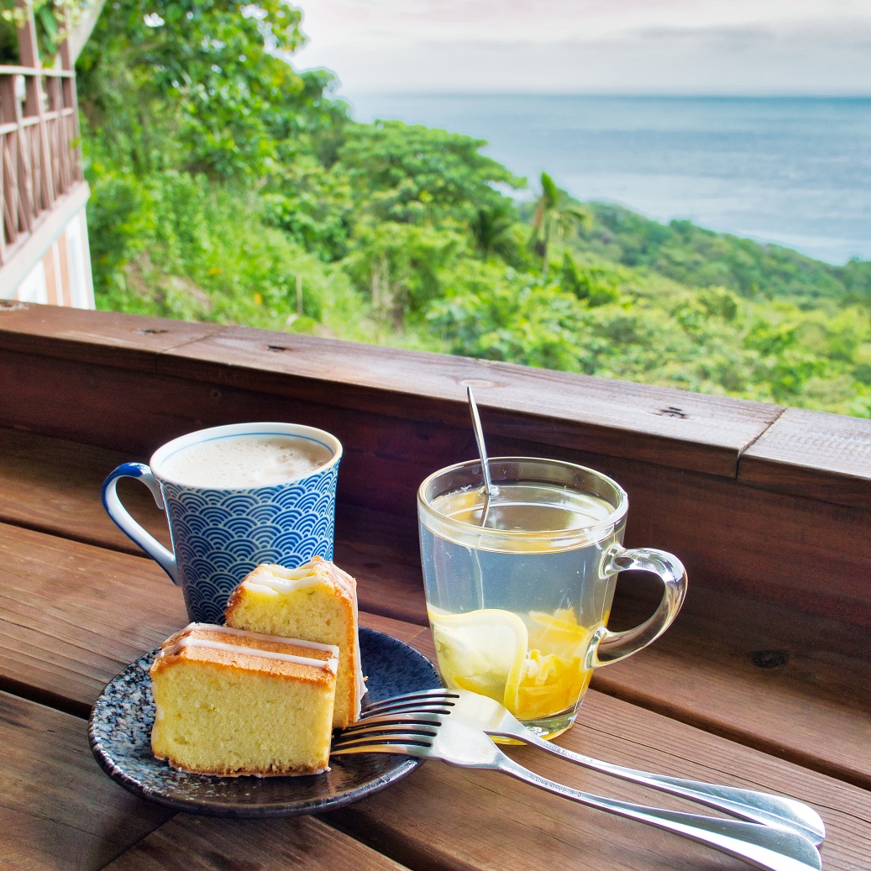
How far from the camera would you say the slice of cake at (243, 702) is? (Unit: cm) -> 41.4 cm
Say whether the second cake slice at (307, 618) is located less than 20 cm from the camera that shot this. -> no
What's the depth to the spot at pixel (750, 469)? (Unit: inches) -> 21.6 in
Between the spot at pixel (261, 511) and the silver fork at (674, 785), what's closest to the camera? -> the silver fork at (674, 785)
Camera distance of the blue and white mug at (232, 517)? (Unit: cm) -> 49.1 cm
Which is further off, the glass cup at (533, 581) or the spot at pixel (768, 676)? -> the spot at pixel (768, 676)
